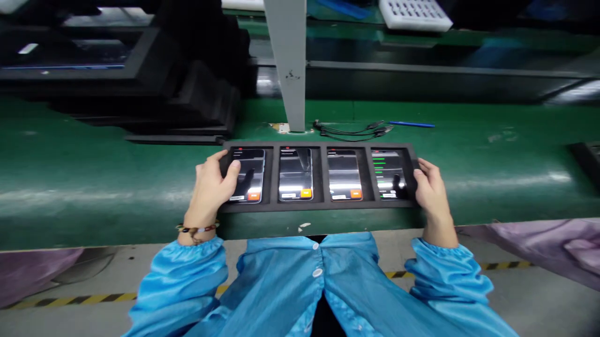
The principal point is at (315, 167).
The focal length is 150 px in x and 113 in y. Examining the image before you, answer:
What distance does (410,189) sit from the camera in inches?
14.44

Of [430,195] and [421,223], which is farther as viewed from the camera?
[421,223]

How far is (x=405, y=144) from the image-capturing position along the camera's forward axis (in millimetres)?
400

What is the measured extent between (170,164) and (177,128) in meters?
0.145

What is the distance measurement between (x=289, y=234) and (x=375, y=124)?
0.450 m

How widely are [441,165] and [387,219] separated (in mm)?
270

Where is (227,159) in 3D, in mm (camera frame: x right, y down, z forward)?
(-212, -25, 351)

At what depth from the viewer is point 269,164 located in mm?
362

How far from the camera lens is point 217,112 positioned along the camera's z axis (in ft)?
1.042

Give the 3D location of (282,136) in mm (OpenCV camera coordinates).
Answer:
(-92, -114, 404)

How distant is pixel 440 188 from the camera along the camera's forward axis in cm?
31.1

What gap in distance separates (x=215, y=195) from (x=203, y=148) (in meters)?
0.204

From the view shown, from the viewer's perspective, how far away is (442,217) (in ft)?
0.963

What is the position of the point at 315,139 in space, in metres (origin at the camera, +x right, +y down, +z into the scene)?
(0.001, -0.100, 0.403)

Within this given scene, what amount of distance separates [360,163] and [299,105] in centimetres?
23.7

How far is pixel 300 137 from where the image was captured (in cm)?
40.5

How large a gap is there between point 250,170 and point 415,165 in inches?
16.95

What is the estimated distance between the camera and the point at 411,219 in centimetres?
35.8

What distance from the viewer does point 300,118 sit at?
0.896ft
